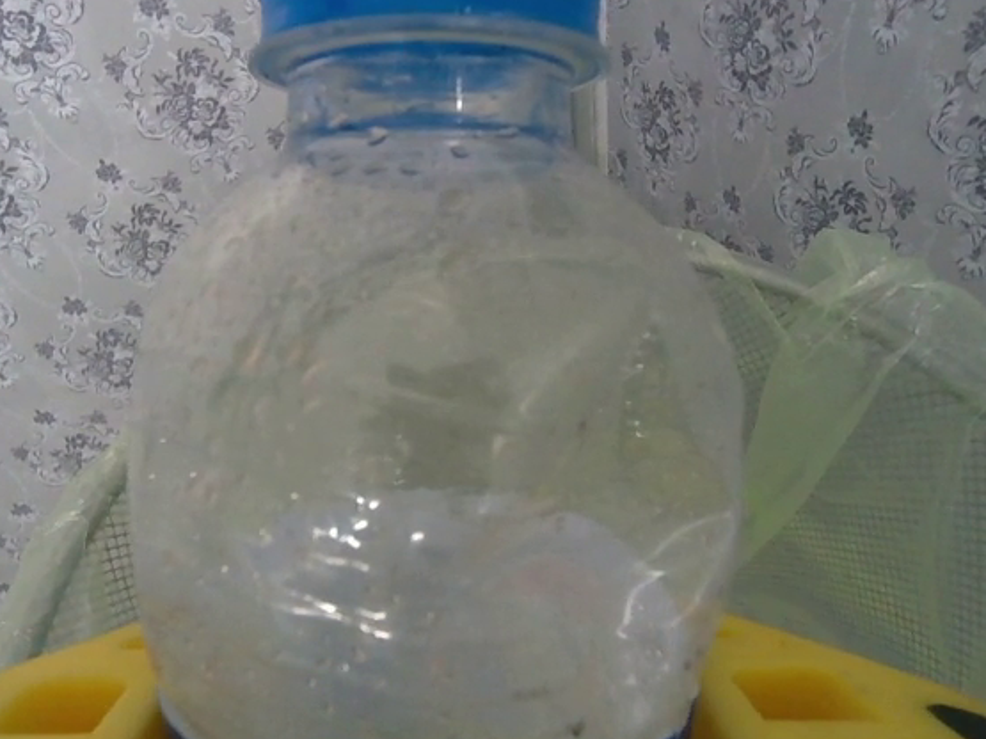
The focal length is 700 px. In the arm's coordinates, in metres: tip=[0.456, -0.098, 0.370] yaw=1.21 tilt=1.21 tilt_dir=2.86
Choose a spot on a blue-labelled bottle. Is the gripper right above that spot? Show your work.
Blue-labelled bottle: pixel (436, 468)
Spot straight below the gripper: (427, 634)
Gap right in the picture ≈ 0.010 m
Gap up in the picture ≈ -0.004 m
Picture right, in the arm's axes = (cos(yaw), sin(yaw)) = (cos(1.21), sin(1.21)) = (0.353, 0.936)
Picture up, in the arm's axes = (-sin(yaw), cos(yaw)) = (-0.936, 0.353)
Move = gap right × picture right + gap up × picture up = 0.010 × (0.353, 0.936) + (-0.004) × (-0.936, 0.353) = (0.007, 0.008) m
New position = tip + move = (0.456, -0.098) + (0.007, 0.008) = (0.463, -0.090) m
Distance to move = √(0.007² + 0.008²) = 0.011 m
Lined up (within 0.02 m)? 0.011 < 0.02, so yes
